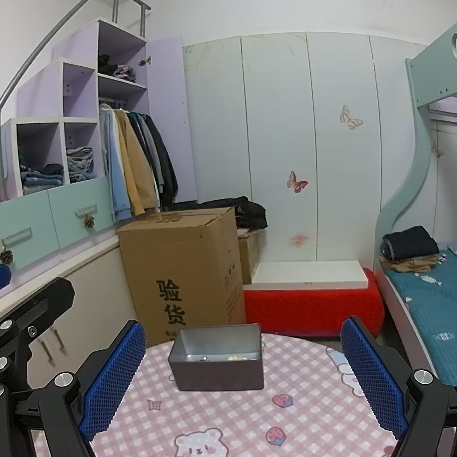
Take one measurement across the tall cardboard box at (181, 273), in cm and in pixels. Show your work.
Physical size ≈ 52.5 cm
Endpoints: (129, 285), (239, 260)
Size in the image = √((239 − 129)² + (285 − 260)²) = 113 px
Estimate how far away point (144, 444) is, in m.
0.295
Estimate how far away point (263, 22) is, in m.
1.235
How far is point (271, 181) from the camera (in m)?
1.598
